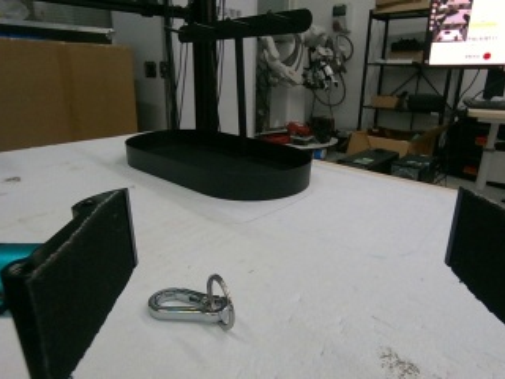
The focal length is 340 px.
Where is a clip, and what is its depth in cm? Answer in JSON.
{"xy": [191, 305], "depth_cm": 20.1}
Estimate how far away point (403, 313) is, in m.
0.194
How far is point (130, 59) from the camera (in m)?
2.074
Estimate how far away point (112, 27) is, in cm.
247.0
